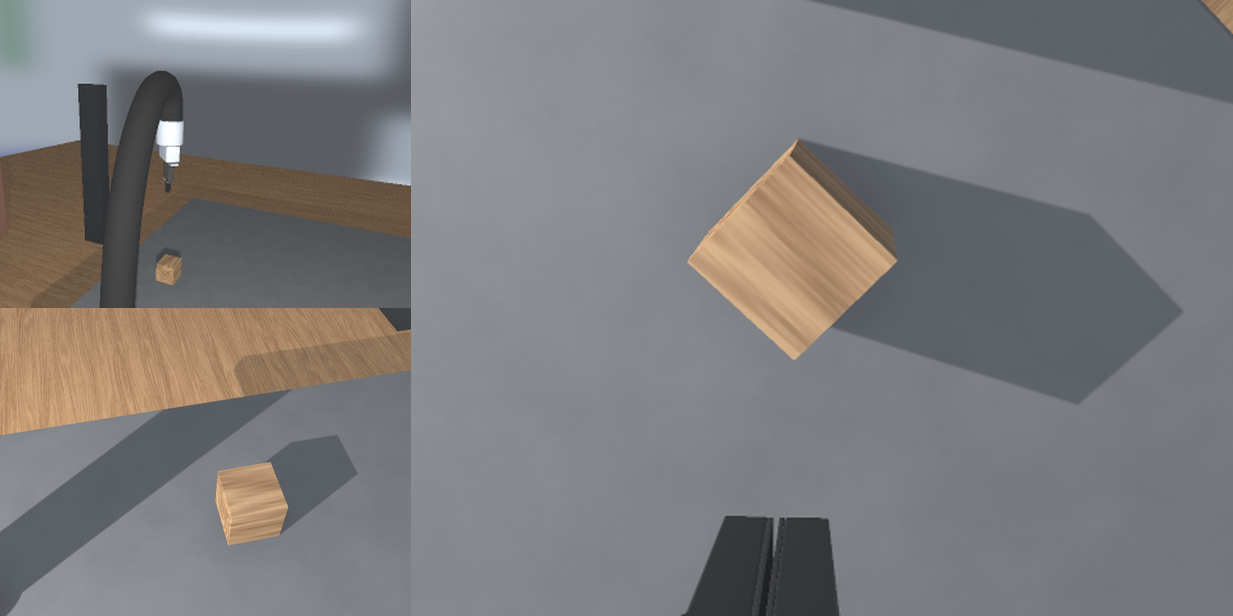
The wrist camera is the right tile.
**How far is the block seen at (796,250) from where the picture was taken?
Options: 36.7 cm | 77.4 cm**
36.7 cm

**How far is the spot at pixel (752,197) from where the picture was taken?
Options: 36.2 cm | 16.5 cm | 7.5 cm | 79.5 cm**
36.2 cm

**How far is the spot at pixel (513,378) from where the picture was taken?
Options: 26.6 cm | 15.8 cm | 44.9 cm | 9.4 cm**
44.9 cm

